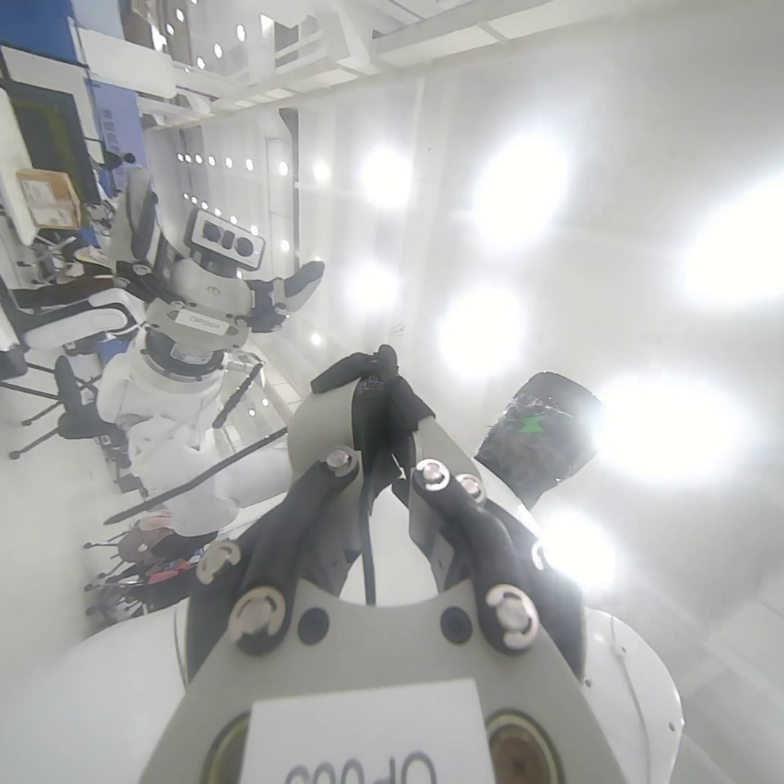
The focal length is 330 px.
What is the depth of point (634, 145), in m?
2.410
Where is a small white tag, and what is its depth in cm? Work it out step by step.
Position in the image: (423, 733)
Endpoints: (249, 731), (485, 731)
Span in the image = 485 - 249 = 236 px
True span ≈ 3.3 cm
Depth = focal length * true span / span in the image = 330 * 3.3 / 236 = 4.6 cm
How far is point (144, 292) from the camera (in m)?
0.233
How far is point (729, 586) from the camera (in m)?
2.558
